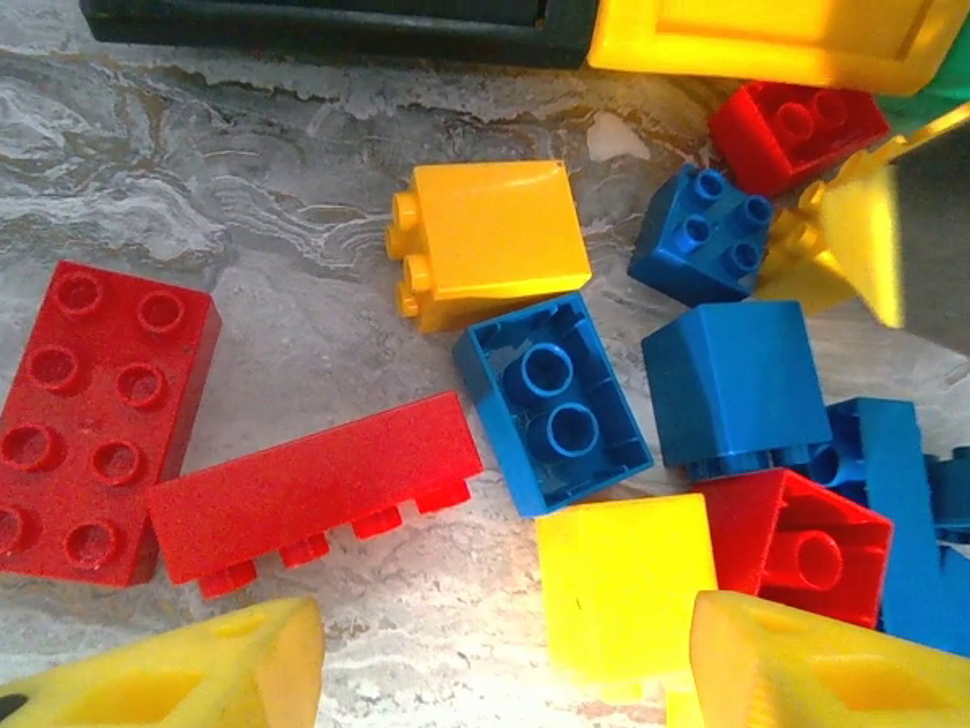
If the frame were rotated by two half-turns, where would the yellow brick near <625, 589> sit relative to the red brick near <797, 543>, left or right?
(A) right
(B) left
Answer:
(B) left
To move the red brick near <797, 543> onto the spot of the yellow brick near <625, 589> by the shortest path, which way does it go in the image, right or left?
(A) right
(B) left
Answer:
(B) left
